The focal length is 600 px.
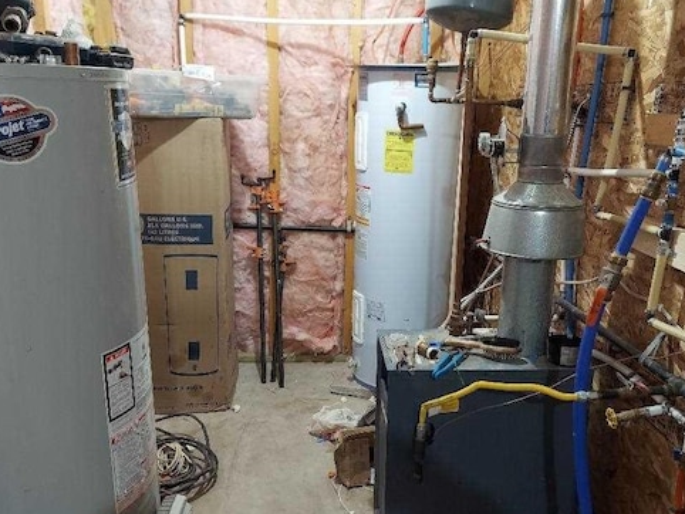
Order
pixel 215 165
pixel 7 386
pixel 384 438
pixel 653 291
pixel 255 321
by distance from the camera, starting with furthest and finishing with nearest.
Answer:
pixel 255 321 > pixel 215 165 > pixel 384 438 > pixel 653 291 > pixel 7 386

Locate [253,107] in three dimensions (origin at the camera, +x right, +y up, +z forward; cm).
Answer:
(-40, 68, 279)

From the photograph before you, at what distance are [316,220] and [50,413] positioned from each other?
2.33 metres

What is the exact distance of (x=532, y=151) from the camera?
1657 millimetres

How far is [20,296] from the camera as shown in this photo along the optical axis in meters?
1.05

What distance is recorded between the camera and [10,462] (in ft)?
3.63

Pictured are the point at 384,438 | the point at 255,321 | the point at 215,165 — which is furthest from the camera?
the point at 255,321

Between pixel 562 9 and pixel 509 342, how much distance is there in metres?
0.91

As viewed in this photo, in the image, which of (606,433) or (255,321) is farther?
(255,321)

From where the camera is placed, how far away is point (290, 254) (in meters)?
3.40

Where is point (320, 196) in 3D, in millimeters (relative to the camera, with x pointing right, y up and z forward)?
(-119, 329, 3338)

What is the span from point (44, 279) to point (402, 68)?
2.02m

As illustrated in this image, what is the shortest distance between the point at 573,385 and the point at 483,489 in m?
0.41

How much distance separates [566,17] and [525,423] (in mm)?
1112

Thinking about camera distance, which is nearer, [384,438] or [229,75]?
[384,438]

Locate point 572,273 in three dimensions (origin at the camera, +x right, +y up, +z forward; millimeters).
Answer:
(767, -55, 1988)

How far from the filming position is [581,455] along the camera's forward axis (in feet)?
5.02

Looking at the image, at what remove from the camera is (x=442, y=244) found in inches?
114

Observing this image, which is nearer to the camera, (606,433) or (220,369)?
(606,433)

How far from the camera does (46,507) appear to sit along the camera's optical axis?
1.15m

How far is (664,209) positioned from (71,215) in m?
1.37

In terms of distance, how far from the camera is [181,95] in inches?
104

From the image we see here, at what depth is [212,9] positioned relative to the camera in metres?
3.09
